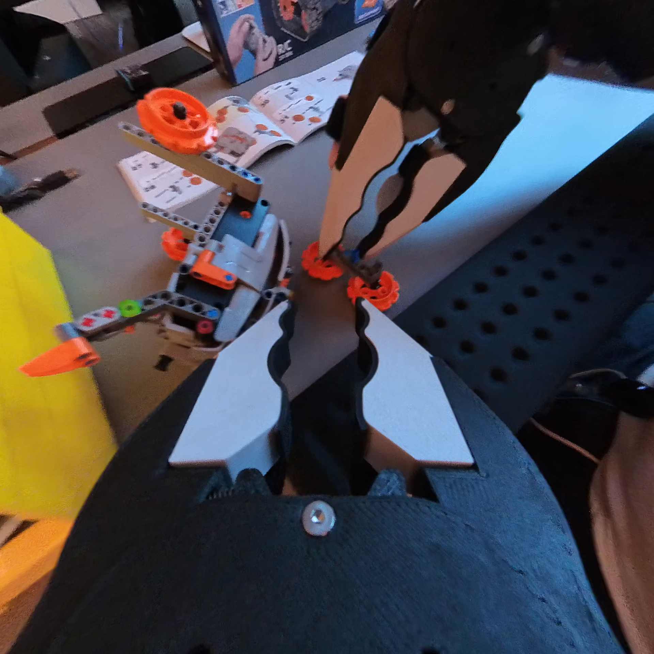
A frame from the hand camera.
For the black perforated mat at column 530, row 283 and the grey table at column 88, row 226, whose distance to the camera is larger? Answer in a sentence.
Given the black perforated mat at column 530, row 283 and the grey table at column 88, row 226, the farther one from the lens is the grey table.
What's the range from the camera to the blue box at column 254, row 39? Answer in a sentence.
The camera is separated from the blue box at column 254, row 39 by 36.9 cm.
Give the depth of the spot at column 66, row 259 relative to the camera. Answer in a sentence.
The scene depth at the spot at column 66, row 259 is 27.5 cm.
What is the Euclidean distance between the grey table at column 88, row 226 and the black perforated mat at column 530, row 283? Answer in a sentence.
Between the grey table at column 88, row 226 and the black perforated mat at column 530, row 283, the distance is 41.9 cm.
How much is the distance from the spot at column 326, row 355 to the open instruction booklet at column 283, row 106? Answer in a sentence.
distance from the spot at column 326, row 355 to the open instruction booklet at column 283, row 106 is roughly 33.4 cm
Compare the depth of the large orange wheel at column 173, row 120 and the spot at column 283, row 99; which is closer to the camera? Answer in a sentence.
Comparing the large orange wheel at column 173, row 120 with the spot at column 283, row 99, the nearer to the camera is the large orange wheel at column 173, row 120.
How far off is the open instruction booklet at column 283, row 106 from whoever took this picture? Answer in a sentence.
The range from the camera to the open instruction booklet at column 283, row 106 is 34.5 cm.
Work out which of the spot at column 19, row 181 and the yellow bin at column 42, row 389 is closer to the camera. Answer in a sentence.
Checking the spot at column 19, row 181 against the yellow bin at column 42, row 389, the one with less depth is the yellow bin at column 42, row 389.
